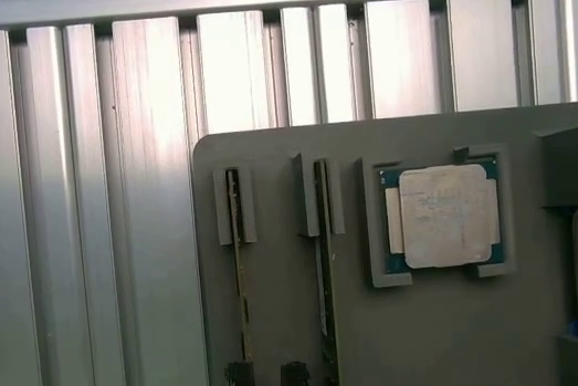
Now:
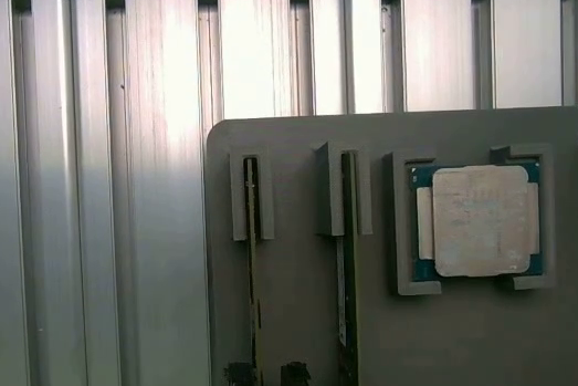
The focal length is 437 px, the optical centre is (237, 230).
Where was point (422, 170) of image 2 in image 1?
[390, 173]
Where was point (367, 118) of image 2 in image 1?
[337, 127]
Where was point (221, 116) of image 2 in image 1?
[205, 131]
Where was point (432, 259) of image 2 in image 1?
[402, 253]
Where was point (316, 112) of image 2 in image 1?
[292, 121]
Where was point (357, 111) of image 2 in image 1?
[329, 118]
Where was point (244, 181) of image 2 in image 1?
[227, 191]
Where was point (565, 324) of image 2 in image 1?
[529, 307]
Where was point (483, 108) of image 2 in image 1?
[445, 112]
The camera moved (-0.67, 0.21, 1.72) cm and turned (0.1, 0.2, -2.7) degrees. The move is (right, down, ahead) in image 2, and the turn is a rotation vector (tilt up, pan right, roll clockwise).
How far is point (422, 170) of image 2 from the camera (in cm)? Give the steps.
Same point in image 1: (390, 173)
Lens distortion: small
Without the rotation = (390, 173) rotated by (-0.1, -0.2, 2.7) degrees = (391, 181)
Parallax in x = 391 − 422 = -31 px
Pixels from centre = 391 − 237 = 154 px
Depth = (focal length × move right − pixels from centre × move ahead) ÷ parallax = (437 × (-0.67) − 154 × 1.72) ÷ (-31) = (-292.79 − 264.88) ÷ (-31) = -557.67 ÷ (-31) = 18.0 cm
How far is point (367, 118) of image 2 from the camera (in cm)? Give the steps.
Same point in image 1: (337, 127)
Lens distortion: small
Without the rotation = (337, 127) rotated by (-0.1, -0.2, 2.7) degrees = (340, 133)
Parallax in x = 340 − 367 = -27 px
Pixels from centre = 340 − 237 = 103 px
Depth = (focal length × move right − pixels from centre × move ahead) ÷ parallax = (437 × (-0.67) − 103 × 1.72) ÷ (-27) = (-292.79 − 177.16) ÷ (-27) = -469.95 ÷ (-27) = 17.4 cm
